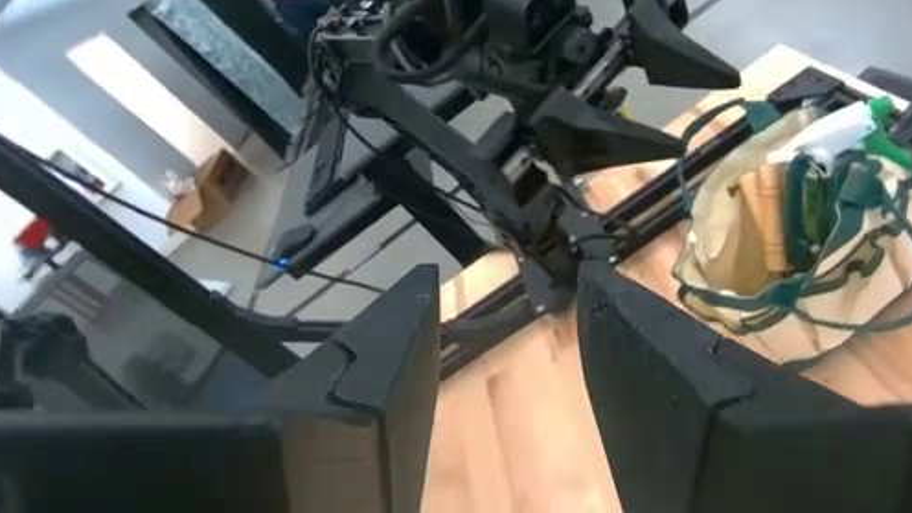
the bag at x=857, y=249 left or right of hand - Right
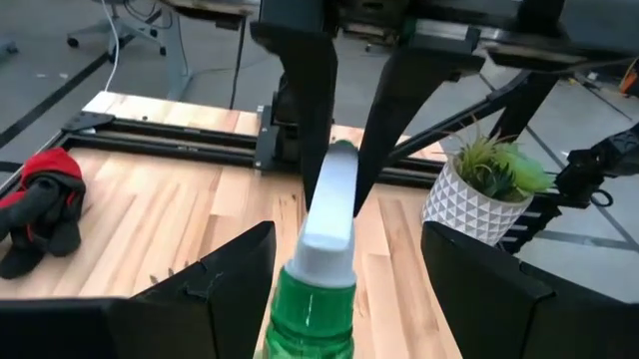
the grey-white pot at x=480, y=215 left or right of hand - Right
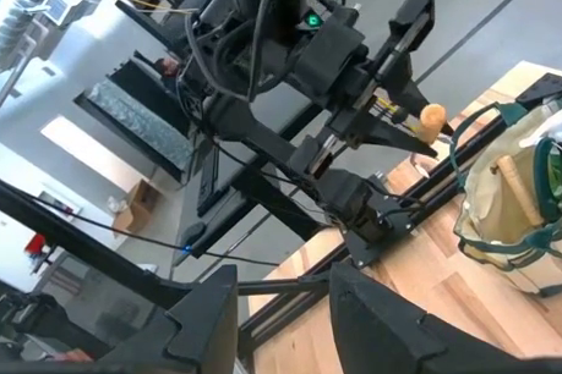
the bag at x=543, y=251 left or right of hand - Right
